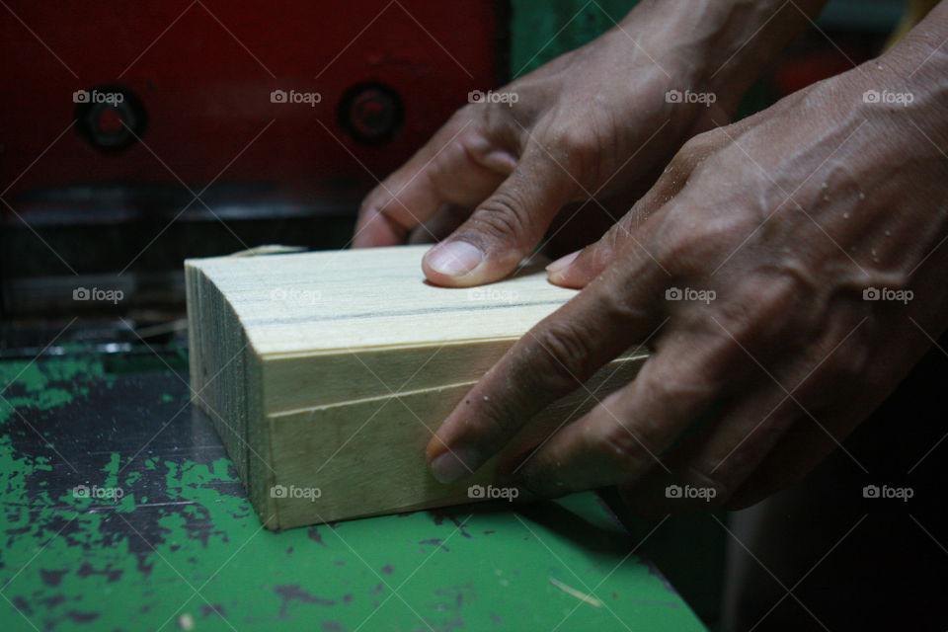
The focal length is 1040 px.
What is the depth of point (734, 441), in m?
0.309
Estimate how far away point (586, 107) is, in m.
0.419
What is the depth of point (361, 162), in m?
0.504
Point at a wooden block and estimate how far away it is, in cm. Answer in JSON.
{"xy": [355, 372], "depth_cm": 29.8}
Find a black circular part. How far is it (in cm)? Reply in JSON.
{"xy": [110, 117], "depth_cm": 45.6}
